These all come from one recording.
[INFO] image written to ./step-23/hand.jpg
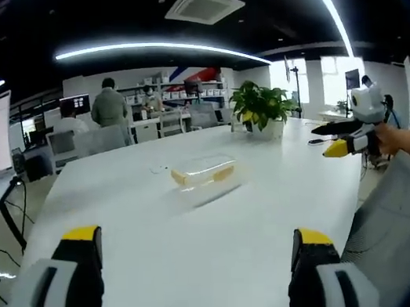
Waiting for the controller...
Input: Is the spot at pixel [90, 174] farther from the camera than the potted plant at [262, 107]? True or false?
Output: False
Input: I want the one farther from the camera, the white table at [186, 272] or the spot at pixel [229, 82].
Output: The spot at pixel [229, 82]
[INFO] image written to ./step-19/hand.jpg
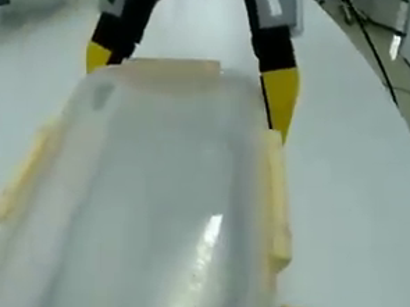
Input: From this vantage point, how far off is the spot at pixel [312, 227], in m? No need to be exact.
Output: 0.19 m
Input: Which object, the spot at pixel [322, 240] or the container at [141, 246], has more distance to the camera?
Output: The spot at pixel [322, 240]
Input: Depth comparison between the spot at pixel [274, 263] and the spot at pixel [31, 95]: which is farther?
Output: The spot at pixel [31, 95]
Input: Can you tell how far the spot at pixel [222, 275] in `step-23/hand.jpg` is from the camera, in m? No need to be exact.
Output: 0.19 m
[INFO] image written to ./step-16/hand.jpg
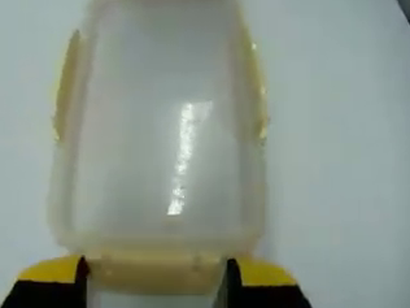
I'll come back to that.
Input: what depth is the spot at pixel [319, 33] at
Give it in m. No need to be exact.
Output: 0.18 m
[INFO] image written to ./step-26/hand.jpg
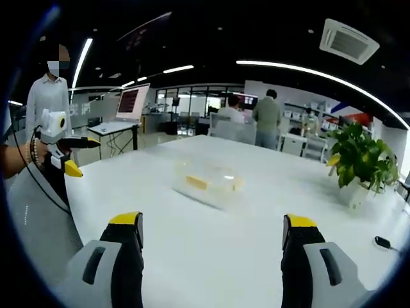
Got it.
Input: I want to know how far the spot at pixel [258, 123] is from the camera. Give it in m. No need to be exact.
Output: 2.33 m
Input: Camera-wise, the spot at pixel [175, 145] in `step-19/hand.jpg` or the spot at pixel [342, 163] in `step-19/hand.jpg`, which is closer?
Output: The spot at pixel [175, 145] in `step-19/hand.jpg`
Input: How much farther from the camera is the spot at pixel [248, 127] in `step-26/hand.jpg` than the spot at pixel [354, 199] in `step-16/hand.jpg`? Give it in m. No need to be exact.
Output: 1.37 m
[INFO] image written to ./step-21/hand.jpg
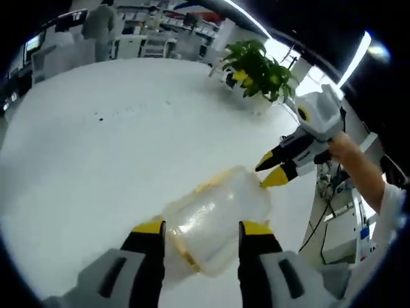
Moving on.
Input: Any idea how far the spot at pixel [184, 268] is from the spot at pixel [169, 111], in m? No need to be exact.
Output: 0.38 m
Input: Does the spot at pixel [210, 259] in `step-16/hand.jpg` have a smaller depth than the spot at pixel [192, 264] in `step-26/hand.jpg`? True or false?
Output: True
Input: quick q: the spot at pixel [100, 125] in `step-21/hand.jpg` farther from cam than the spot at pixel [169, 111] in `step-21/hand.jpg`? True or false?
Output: False
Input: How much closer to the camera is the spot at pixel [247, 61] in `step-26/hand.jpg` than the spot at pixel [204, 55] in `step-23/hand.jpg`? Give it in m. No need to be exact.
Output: 2.05 m
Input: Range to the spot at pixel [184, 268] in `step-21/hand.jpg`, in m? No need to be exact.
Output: 0.16 m
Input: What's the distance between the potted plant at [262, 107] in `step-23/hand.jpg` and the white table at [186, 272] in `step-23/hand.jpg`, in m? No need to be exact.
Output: 0.80 m
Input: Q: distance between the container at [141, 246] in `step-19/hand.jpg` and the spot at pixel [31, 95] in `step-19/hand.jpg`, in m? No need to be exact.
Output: 0.26 m
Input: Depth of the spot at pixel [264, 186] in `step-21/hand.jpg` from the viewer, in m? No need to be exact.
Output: 0.20 m
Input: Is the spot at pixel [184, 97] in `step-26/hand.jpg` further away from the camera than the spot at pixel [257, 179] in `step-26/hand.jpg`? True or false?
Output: True
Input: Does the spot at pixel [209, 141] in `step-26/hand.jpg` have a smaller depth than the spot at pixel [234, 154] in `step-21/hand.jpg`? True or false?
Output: False
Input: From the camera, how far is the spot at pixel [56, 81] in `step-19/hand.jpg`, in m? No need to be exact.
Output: 0.29 m
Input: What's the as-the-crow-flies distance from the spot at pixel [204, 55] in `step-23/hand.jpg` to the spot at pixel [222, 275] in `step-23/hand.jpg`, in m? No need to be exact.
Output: 6.70 m
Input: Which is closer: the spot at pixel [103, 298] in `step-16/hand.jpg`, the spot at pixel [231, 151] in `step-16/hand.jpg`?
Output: The spot at pixel [103, 298] in `step-16/hand.jpg`
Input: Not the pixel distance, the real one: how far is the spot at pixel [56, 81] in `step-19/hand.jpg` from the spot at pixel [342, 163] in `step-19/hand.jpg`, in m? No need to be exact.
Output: 0.30 m
